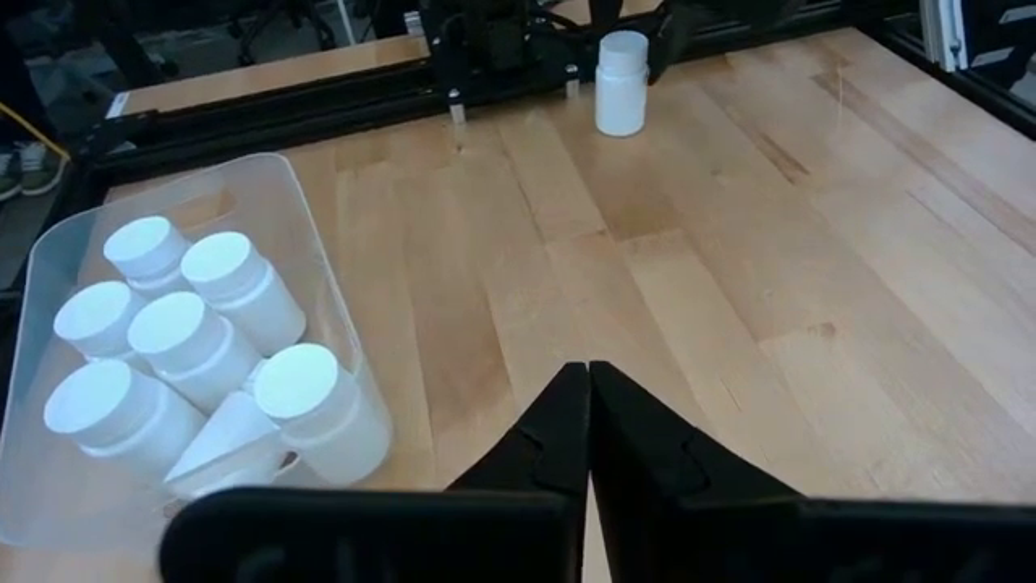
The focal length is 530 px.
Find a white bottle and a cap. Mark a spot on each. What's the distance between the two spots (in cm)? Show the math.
White bottle: pixel (620, 83), depth ≈ 39.7 cm
Cap: pixel (146, 248), depth ≈ 28.2 cm
Offset across the image ≈ 31.0 cm
Depth offset = 39.7 - 28.2 = 11.5 cm
Total distance = sqrt(offset across the image^2 + depth offset^2) = sqrt(31.0^2 + 11.5^2) = 33.1 cm
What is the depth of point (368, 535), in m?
0.035
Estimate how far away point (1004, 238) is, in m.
0.328
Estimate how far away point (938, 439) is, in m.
0.252
